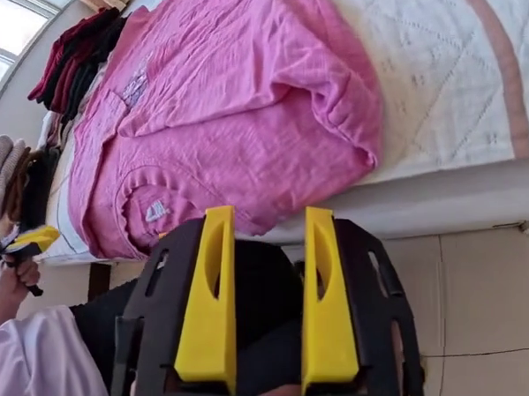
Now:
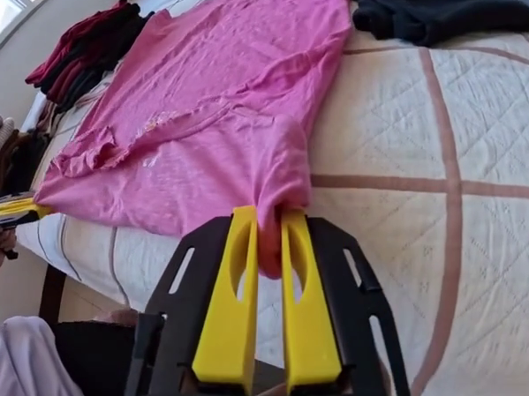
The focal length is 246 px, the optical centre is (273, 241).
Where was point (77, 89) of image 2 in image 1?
[77, 90]
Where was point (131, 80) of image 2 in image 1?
[124, 58]
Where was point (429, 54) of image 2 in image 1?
out of view
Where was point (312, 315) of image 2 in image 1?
moved
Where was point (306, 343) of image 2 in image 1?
moved
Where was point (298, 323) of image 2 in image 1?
moved
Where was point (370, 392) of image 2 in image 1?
on the gripper
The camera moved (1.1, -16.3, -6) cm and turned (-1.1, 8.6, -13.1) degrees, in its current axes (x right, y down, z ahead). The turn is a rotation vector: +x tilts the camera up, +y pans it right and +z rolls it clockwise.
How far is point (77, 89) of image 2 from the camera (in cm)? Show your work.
Same point in image 1: (77, 90)
Lens distortion: too large to triangulate
Depth ≈ 47.6 cm
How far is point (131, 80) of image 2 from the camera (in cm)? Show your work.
Same point in image 1: (124, 58)
Lens distortion: too large to triangulate
Depth ≈ 43.3 cm
